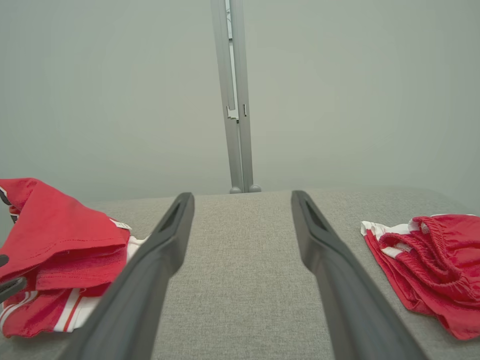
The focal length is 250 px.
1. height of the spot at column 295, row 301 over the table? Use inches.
About 0.0 inches
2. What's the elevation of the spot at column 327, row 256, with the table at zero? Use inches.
About 6.9 inches
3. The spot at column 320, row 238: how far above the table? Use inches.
About 7.0 inches
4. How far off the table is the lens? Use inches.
About 9.1 inches
